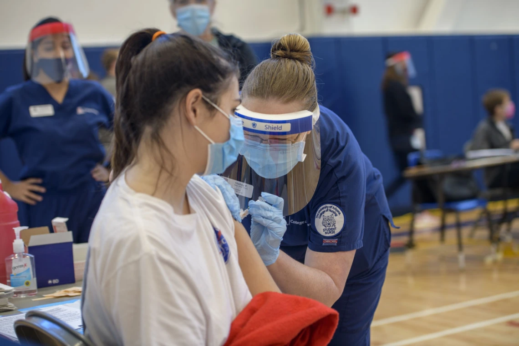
[request] Let me know the depth of the point at (215, 144). Report lengths in m. Leave out the unit.
[reply] 1.55
[request] How far does the camera sit from the blue and white box in m? Leave out the unit.
[reply] 2.01
[request] Estimate depth: the blue surgical face mask at (226, 148). Report lengths in m. Leave out the unit.
[reply] 1.57
[request] Depth to the hand sanitizer pump bottle, please. Report lengths in m. Leave out the unit.
[reply] 1.94
[request] How far away does the point at (307, 91) sit from the point where this was shot in m? Leave out the unit.
[reply] 1.87
[request] Find the depth of the clear plastic face shield at (278, 157). Report lengths in m. Leave out the unit.
[reply] 1.85
[request] Judging from the image, how far is the clear plastic face shield at (278, 157) from the hand sanitizer pump bottle at (21, 268) in m? Leave out the unit.
[reply] 0.68
[request] how far is the blue and white box at (53, 258) from the blue disposable glove at (267, 226) in real life
Report lengths in m. Leave out the unit.
[reply] 0.59
